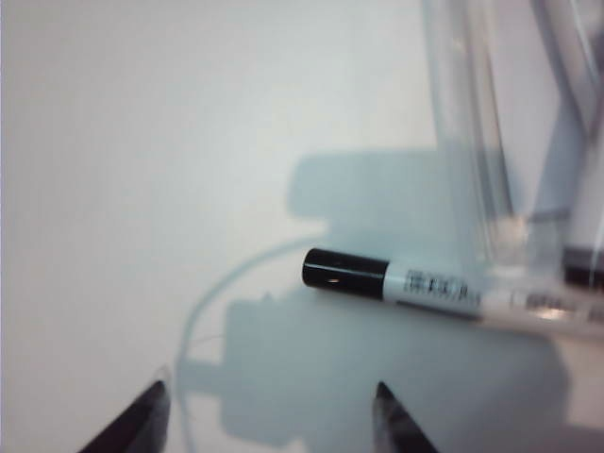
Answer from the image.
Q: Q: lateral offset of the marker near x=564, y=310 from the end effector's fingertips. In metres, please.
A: right 0.089 m
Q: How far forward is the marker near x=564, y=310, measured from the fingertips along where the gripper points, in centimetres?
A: 4.2 cm
